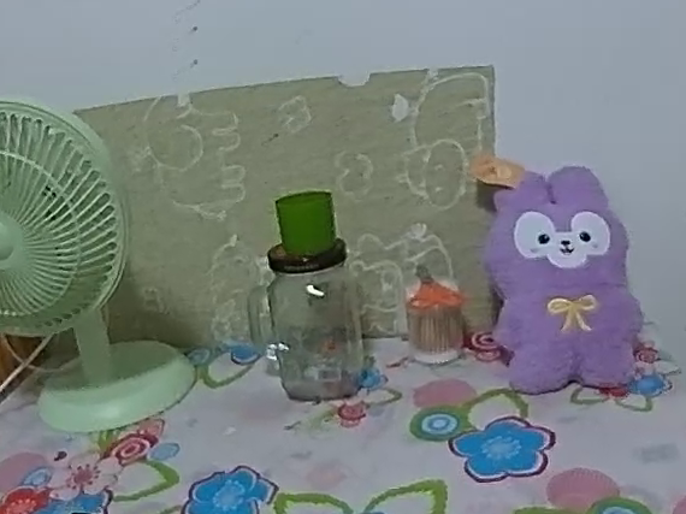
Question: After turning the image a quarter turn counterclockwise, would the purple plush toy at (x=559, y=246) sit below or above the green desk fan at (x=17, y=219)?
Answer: above

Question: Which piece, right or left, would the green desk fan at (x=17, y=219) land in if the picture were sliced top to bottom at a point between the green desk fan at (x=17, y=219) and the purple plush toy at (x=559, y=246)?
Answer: left

